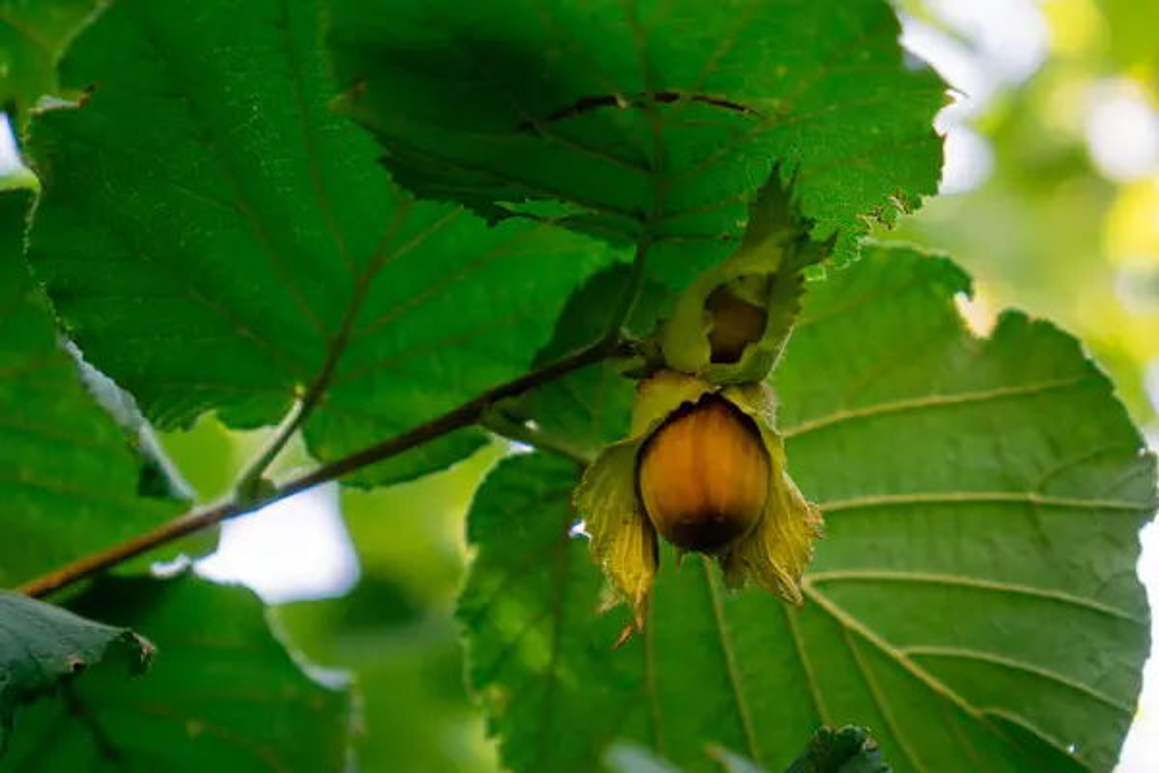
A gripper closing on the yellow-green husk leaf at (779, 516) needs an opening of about 1.1 centimeters.
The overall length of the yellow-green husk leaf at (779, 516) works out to 2.3 centimeters.
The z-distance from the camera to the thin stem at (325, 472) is 28.4 centimeters.
